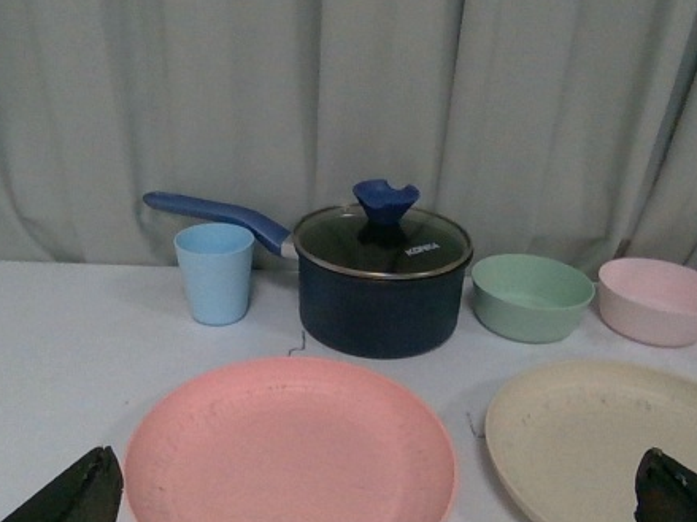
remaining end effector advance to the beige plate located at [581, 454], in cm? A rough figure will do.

28 cm forward.

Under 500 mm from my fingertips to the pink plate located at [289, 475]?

Yep

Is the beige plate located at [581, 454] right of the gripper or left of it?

From what I can see, right.

